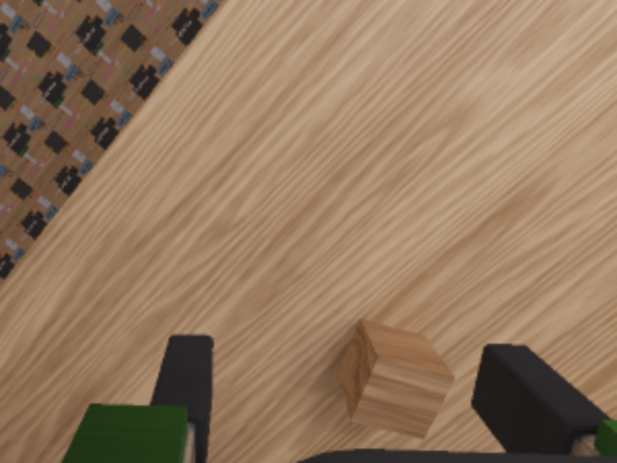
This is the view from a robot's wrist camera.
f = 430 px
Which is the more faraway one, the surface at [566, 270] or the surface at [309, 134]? the surface at [566, 270]
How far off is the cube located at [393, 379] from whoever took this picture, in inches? 8.3 in
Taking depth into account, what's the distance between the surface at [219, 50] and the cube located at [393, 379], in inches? 6.7 in
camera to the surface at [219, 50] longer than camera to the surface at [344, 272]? no
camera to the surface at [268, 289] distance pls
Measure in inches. 9.0 in
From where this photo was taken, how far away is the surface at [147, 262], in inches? 8.5 in
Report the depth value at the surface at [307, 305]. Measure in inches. 9.2 in
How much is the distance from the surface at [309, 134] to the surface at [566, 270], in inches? 5.8 in
